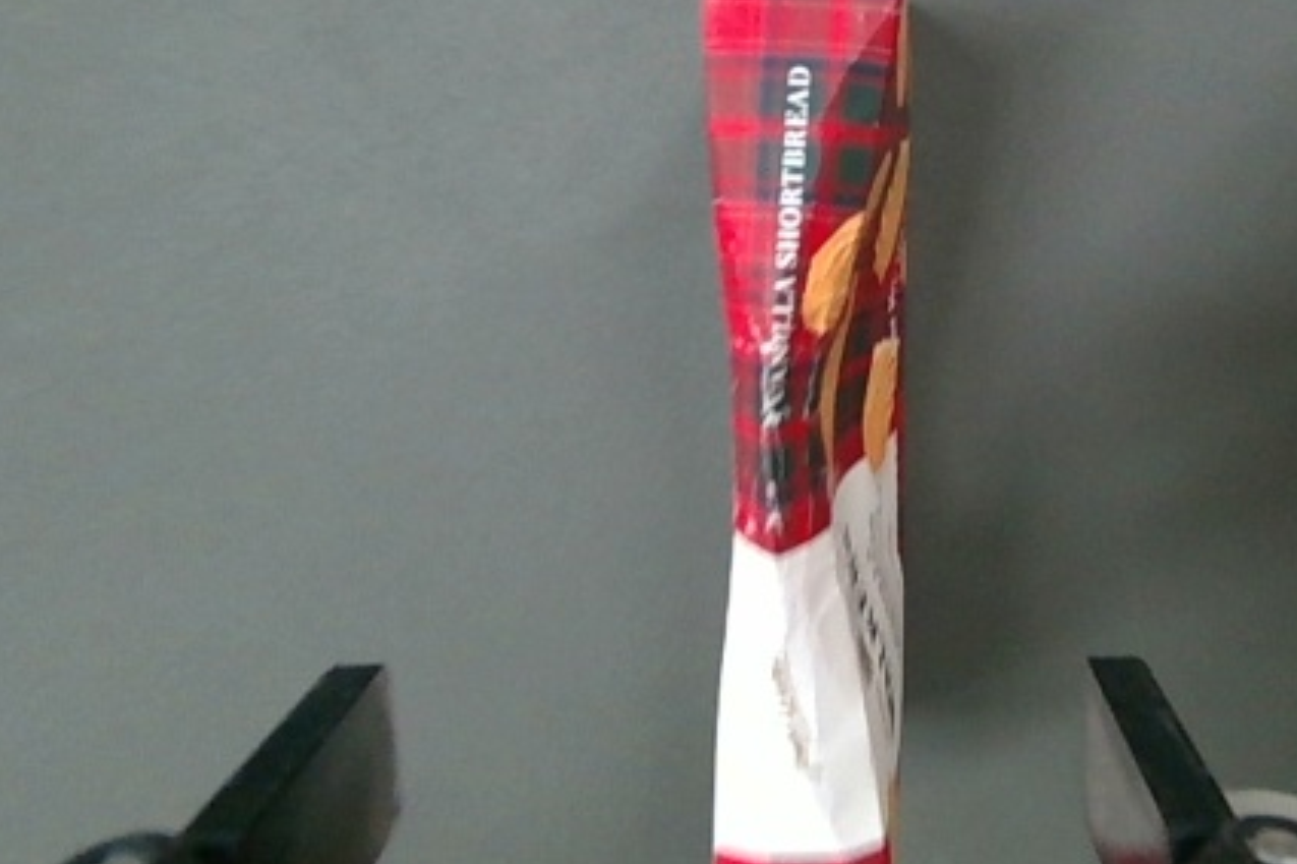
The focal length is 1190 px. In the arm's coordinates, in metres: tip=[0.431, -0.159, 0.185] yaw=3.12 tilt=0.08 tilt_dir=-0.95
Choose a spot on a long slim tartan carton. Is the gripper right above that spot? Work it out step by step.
Long slim tartan carton: pixel (816, 404)
Going straight down, the gripper lands at: (773, 513)
Gap right in the picture ≈ 0.009 m
Gap up in the picture ≈ 0.021 m
Picture right, in the arm's axes = (cos(yaw), sin(yaw)) = (cos(3.12), sin(3.12)) = (-1.000, 0.022)
Picture up, in the arm's axes = (-sin(yaw), cos(yaw)) = (-0.022, -1.000)
Move = gap right × picture right + gap up × picture up = 0.009 × (-1.000, 0.022) + 0.021 × (-0.022, -1.000) = (-0.009, -0.021) m
New position = tip + move = (0.431, -0.159) + (-0.009, -0.021) = (0.422, -0.180) m
Length of the move = √((-0.009)² + (-0.021)²) = 0.023 m
Lined up (within 0.02 m)? 0.023 ≥ 0.02, so no
